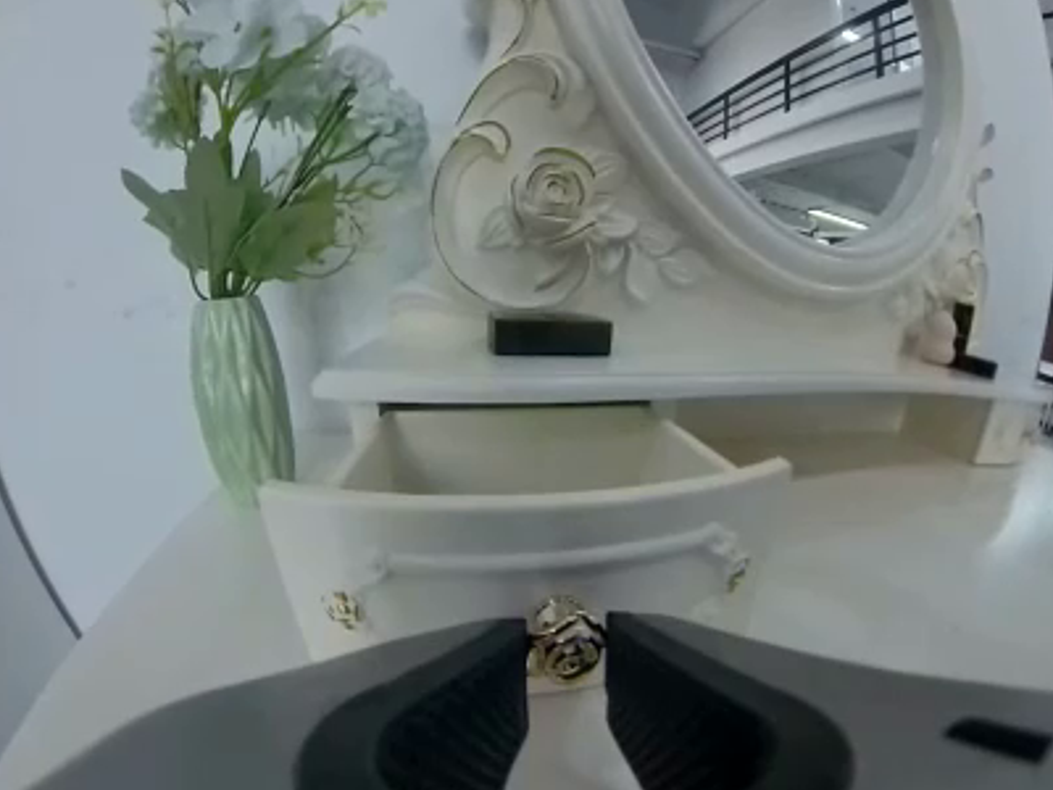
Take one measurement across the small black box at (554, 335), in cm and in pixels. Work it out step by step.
Physical size ≈ 6.5 cm
Edges: (488, 335), (612, 335)
Size in pixels = 612 - 488 = 124 px
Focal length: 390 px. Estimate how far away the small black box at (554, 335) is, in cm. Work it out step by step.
Depth = focal length · physical size / size in pixels = 390 · 6.5 / 124 = 20.4 cm
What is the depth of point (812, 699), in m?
0.054
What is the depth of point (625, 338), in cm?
30.7
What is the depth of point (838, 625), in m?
0.150
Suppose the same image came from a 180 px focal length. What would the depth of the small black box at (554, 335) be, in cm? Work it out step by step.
Depth = focal length · physical size / size in pixels = 180 · 6.5 / 124 = 9.4 cm
